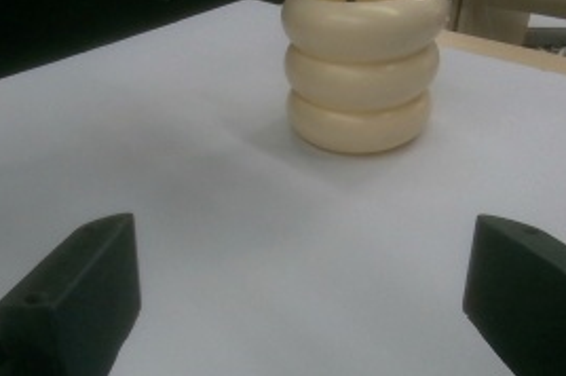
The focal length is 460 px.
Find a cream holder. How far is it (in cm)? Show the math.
Location: (360, 58)
Edges: (286, 61), (438, 61)
Apparent span = 438 - 286 = 152 px
Actual span ≈ 9.6 cm
Depth = focal length * actual span / apparent span = 460 * 9.6 / 152 = 29.1 cm
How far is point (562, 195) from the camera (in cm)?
26.8
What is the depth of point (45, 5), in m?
0.618
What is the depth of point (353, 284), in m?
0.228
